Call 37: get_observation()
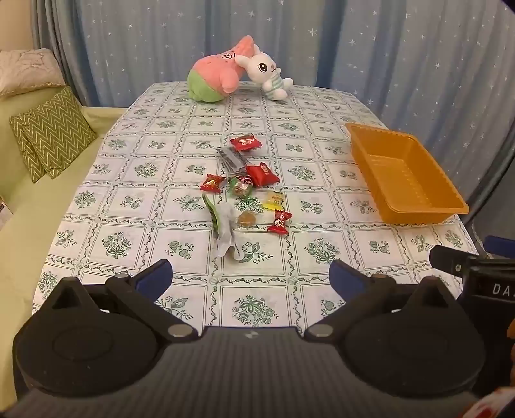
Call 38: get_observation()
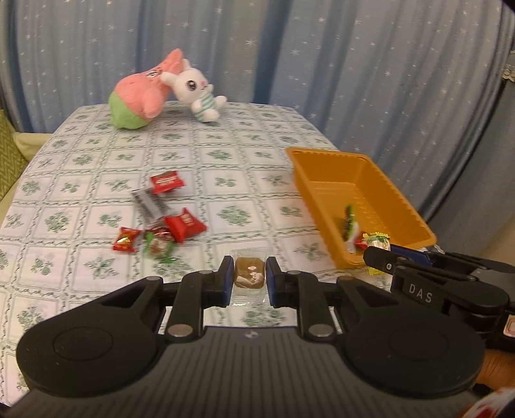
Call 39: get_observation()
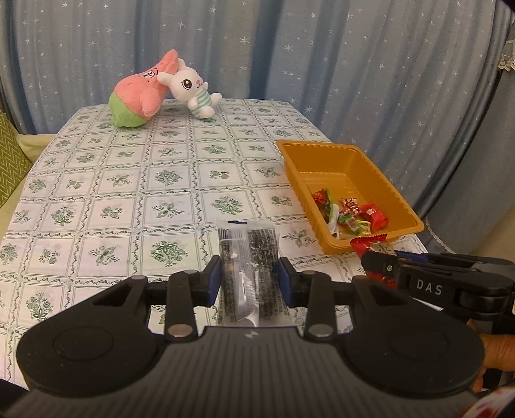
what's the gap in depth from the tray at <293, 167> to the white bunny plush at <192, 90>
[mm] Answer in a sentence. From the viewpoint, the white bunny plush at <192, 90> is farther than the tray at <293, 167> by approximately 166 mm.
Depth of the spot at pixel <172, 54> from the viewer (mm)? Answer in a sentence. Relative to the camera, the spot at pixel <172, 54> sits at a depth of 538 mm.
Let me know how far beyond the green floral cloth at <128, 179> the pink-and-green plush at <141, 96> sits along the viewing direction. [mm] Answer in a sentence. The pink-and-green plush at <141, 96> is more remote from the camera than the green floral cloth at <128, 179> by 80 mm.
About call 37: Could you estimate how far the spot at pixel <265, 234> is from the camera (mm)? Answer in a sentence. The depth at the spot at pixel <265, 234> is 352 mm.
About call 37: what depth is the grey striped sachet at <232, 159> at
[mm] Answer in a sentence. From the lens, the grey striped sachet at <232, 159> is about 437 mm away.
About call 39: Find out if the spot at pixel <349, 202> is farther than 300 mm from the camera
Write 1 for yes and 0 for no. 1
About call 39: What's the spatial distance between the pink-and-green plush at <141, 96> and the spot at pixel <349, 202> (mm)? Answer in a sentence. The 3D distance between the pink-and-green plush at <141, 96> and the spot at pixel <349, 202> comes to 530 mm.
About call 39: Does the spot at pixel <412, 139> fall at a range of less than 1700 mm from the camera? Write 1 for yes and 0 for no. 1
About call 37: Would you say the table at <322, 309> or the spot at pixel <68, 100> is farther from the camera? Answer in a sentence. Given the table at <322, 309> and the spot at pixel <68, 100>, the farther one from the lens is the spot at pixel <68, 100>.
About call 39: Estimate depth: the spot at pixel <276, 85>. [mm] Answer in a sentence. The spot at pixel <276, 85> is at a depth of 873 mm.
